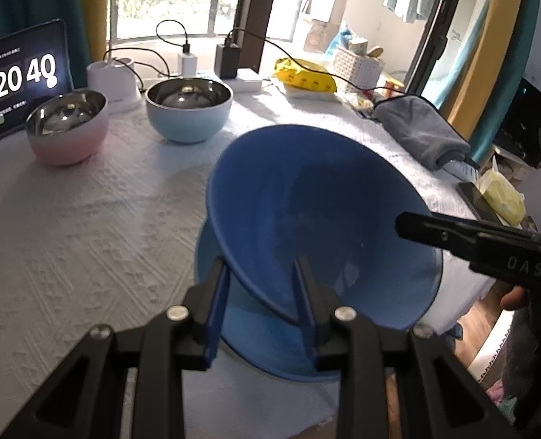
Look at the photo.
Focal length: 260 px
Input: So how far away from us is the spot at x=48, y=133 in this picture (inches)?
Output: 9.0
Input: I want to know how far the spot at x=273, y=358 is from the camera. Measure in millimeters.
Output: 168
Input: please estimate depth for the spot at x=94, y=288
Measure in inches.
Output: 7.2
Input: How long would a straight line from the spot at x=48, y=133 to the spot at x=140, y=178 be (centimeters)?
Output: 15.2
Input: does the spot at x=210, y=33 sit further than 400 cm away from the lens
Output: no
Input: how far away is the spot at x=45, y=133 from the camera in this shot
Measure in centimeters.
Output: 22.4
